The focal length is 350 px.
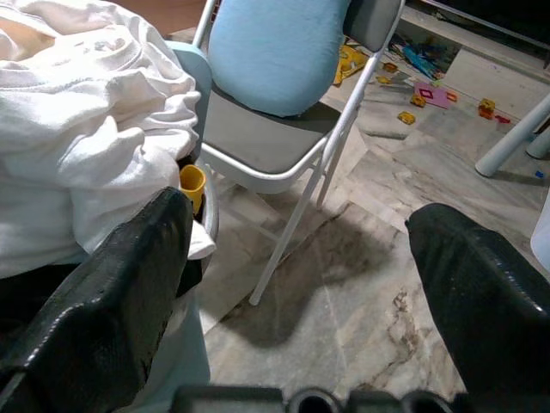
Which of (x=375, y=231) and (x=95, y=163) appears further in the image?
(x=375, y=231)

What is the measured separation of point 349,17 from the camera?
70.3 cm

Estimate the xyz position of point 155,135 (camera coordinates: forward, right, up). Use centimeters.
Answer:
(29.7, -10.1, 5.8)

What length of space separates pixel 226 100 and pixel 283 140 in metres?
0.170

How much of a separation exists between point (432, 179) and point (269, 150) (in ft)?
3.117

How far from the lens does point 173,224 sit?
0.274 feet

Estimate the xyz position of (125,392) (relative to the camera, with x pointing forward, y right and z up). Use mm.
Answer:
(69, -29, -37)

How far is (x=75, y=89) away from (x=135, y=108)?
0.060 meters

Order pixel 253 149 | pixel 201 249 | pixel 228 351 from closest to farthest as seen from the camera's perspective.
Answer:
pixel 201 249
pixel 253 149
pixel 228 351

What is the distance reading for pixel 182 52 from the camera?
0.419 meters

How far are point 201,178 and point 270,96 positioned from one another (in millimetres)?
447

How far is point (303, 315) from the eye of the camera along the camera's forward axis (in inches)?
35.54

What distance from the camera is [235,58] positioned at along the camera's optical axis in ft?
2.397

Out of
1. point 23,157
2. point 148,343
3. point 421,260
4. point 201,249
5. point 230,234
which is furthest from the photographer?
point 230,234

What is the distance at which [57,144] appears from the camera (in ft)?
0.709

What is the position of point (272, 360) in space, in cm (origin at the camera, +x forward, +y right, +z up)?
(81.6, -0.5, -36.7)

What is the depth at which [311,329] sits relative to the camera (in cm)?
88.3

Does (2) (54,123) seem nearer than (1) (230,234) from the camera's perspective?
Yes

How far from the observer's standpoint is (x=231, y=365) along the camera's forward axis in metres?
0.794

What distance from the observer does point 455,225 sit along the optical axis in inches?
3.26

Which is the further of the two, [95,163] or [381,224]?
[381,224]

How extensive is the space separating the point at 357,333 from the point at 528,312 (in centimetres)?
90.8

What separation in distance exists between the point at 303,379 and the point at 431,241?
815 mm
